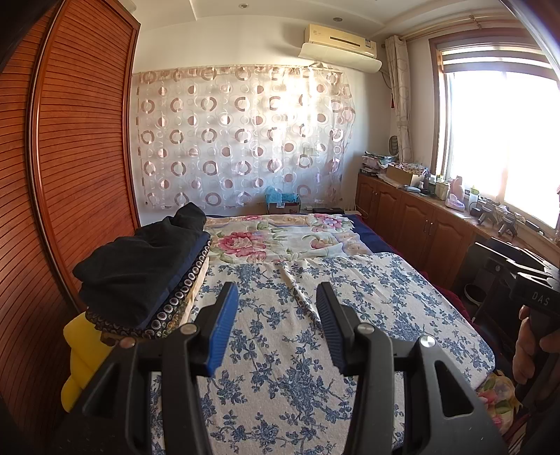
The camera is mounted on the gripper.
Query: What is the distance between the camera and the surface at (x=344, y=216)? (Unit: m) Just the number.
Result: 1.62
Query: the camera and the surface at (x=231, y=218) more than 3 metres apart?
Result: No.
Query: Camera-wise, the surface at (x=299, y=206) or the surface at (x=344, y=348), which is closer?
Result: surface at (x=344, y=348)
